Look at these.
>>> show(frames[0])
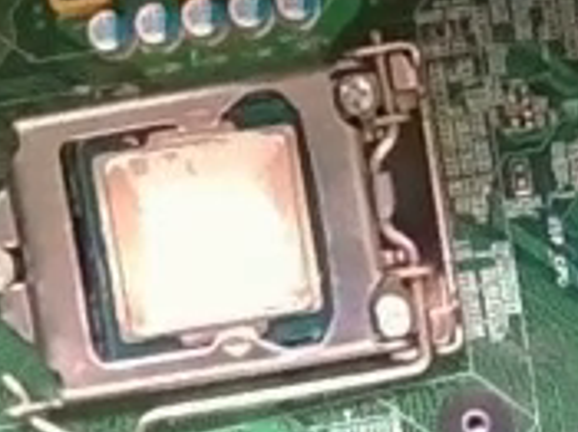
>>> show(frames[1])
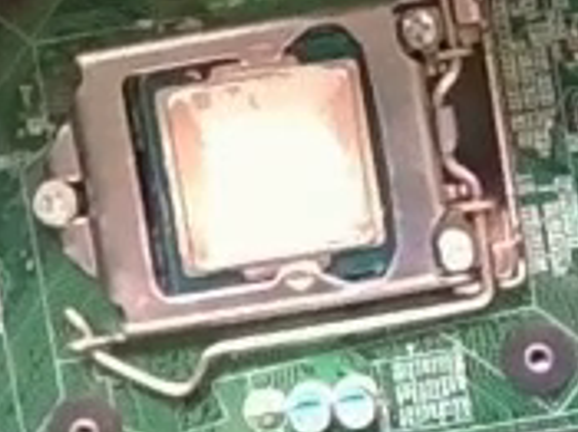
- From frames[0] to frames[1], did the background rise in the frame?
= yes
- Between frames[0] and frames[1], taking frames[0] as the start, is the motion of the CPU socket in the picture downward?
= no
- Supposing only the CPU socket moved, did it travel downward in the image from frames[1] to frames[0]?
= yes
